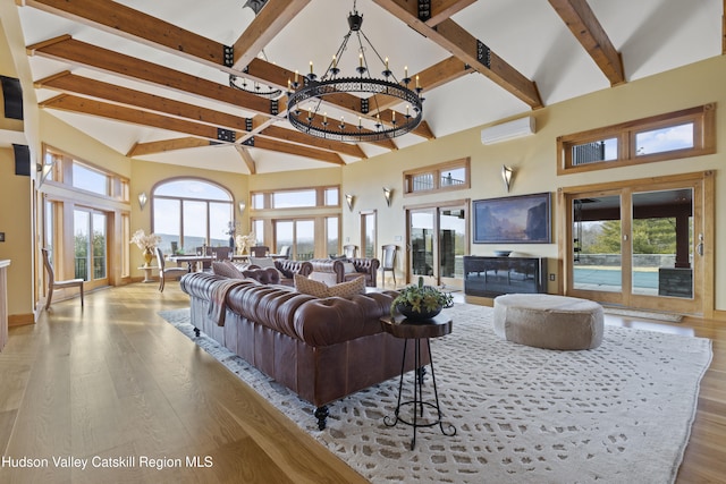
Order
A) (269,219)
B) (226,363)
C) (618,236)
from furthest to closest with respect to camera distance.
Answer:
1. (269,219)
2. (618,236)
3. (226,363)

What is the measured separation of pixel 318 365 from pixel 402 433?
2.05 feet

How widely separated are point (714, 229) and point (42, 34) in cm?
907

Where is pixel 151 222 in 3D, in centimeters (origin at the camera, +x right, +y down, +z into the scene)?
(-602, -55, 984)

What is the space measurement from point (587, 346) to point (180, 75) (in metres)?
6.56

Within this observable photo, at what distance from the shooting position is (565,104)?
19.7ft

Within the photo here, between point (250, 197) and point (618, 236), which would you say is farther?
point (250, 197)

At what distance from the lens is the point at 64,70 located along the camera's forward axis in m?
5.42

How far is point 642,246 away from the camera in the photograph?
5387mm

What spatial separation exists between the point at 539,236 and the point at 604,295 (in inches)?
54.7

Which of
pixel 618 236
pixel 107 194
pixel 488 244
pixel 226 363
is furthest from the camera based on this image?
pixel 107 194

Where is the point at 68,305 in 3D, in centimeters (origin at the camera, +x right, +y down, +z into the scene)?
(-516, 111, 605)

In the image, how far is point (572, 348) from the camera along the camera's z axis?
11.3ft

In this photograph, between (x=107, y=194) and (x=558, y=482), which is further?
(x=107, y=194)

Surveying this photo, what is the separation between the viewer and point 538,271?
6.05 m

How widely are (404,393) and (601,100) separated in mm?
5804

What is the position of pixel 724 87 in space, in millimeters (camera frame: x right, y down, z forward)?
(4768, -2036, 4562)

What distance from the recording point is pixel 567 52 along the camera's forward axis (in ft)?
18.1

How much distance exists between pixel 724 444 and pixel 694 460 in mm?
313

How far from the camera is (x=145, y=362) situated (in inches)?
127

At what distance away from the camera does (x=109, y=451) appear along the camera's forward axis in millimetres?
1863

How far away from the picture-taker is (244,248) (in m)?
9.64
